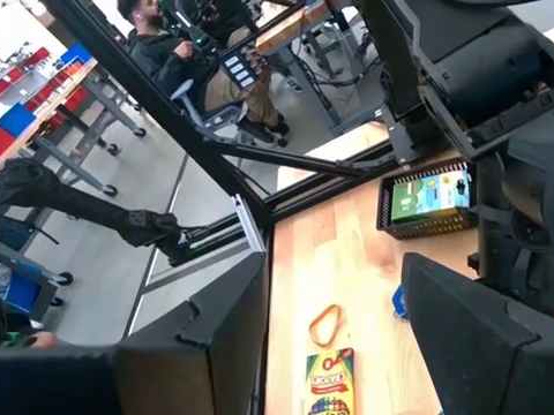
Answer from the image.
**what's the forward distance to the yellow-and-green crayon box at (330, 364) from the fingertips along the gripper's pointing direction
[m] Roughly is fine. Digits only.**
0.30

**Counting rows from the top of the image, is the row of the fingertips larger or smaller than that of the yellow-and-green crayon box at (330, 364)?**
smaller

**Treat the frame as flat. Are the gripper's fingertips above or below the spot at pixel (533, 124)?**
below

